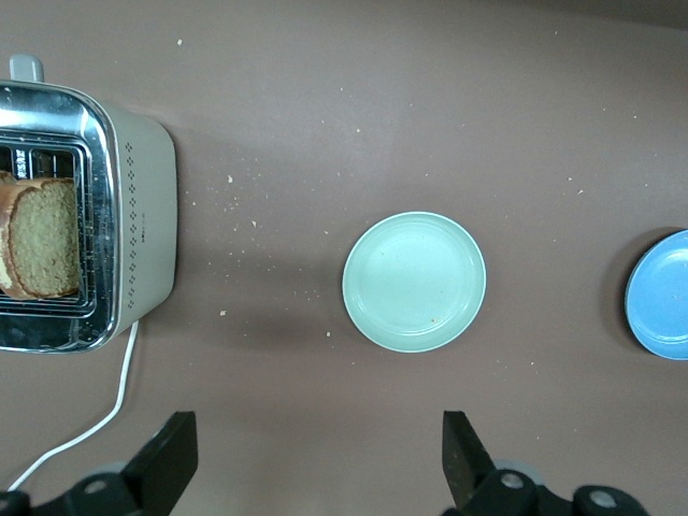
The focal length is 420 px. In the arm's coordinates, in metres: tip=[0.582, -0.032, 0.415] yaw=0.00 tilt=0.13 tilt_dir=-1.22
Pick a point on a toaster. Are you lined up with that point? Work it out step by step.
Toaster: pixel (58, 133)
Going straight down, the gripper lands at: (325, 244)
Offset right in the picture ≈ -0.228 m
Offset up in the picture ≈ 0.135 m
Picture right, in the arm's axes = (cos(yaw), sin(yaw)) = (cos(0.00), sin(0.00)) = (1.000, 0.000)
Picture up, in the arm's axes = (-sin(yaw), cos(yaw)) = (0.000, 1.000)
Move = offset right · picture right + offset up · picture up = -0.228 · (1.000, 0.000) + 0.135 · (0.000, 1.000) = (-0.228, 0.135) m
New position = tip + move = (0.582, -0.032) + (-0.228, 0.135) = (0.354, 0.103) m
Distance to move = √((-0.228)² + 0.135²) = 0.265 m
Lined up (within 0.02 m)? 0.265 ≥ 0.02, so no
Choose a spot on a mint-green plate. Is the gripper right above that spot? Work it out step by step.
Mint-green plate: pixel (414, 282)
Going straight down, the gripper lands at: (325, 244)
Offset right in the picture ≈ 0.122 m
Offset up in the picture ≈ -0.055 m
Picture right, in the arm's axes = (cos(yaw), sin(yaw)) = (cos(0.00), sin(0.00)) = (1.000, 0.000)
Picture up, in the arm's axes = (-sin(yaw), cos(yaw)) = (0.000, 1.000)
Move = offset right · picture right + offset up · picture up = 0.122 · (1.000, 0.000) + (-0.055) · (0.000, 1.000) = (0.122, -0.055) m
New position = tip + move = (0.582, -0.032) + (0.122, -0.055) = (0.704, -0.087) m
Distance to move = √(0.122² + (-0.055)²) = 0.134 m
Lined up (within 0.02 m)? 0.134 ≥ 0.02, so no
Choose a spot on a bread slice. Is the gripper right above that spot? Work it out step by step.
Bread slice: pixel (39, 230)
Going straight down, the gripper lands at: (325, 244)
Offset right in the picture ≈ -0.244 m
Offset up in the picture ≈ 0.053 m
Picture right, in the arm's axes = (cos(yaw), sin(yaw)) = (cos(0.00), sin(0.00)) = (1.000, 0.000)
Picture up, in the arm's axes = (-sin(yaw), cos(yaw)) = (0.000, 1.000)
Move = offset right · picture right + offset up · picture up = -0.244 · (1.000, 0.000) + 0.053 · (0.000, 1.000) = (-0.244, 0.053) m
New position = tip + move = (0.582, -0.032) + (-0.244, 0.053) = (0.338, 0.021) m
Distance to move = √((-0.244)² + 0.053²) = 0.250 m
Lined up (within 0.02 m)? 0.250 ≥ 0.02, so no
